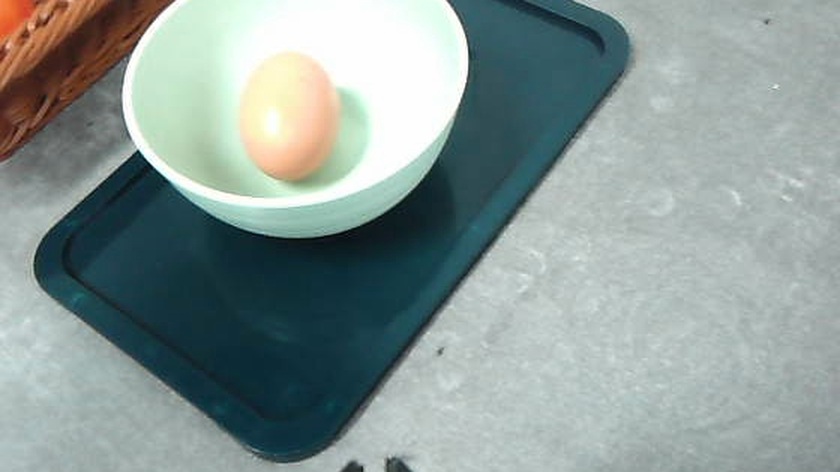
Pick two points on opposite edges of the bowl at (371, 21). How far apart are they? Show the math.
Actual size: about 12.6 cm
Opposite edges: (123, 100), (459, 100)
Size in the image = 459 - 123 = 336 px
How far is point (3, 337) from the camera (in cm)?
29.0
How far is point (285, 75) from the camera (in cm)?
27.8
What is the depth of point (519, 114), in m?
0.317
